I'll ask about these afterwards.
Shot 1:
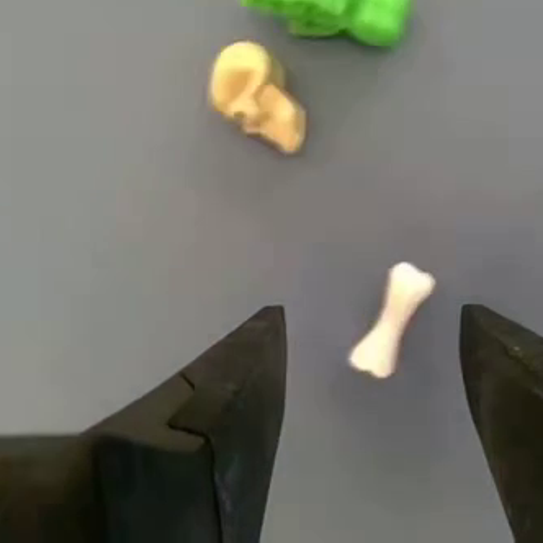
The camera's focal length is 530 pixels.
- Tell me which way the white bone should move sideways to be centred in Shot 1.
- Left.
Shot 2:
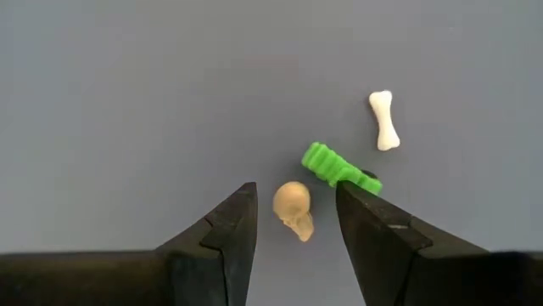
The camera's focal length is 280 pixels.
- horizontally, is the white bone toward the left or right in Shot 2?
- Right.
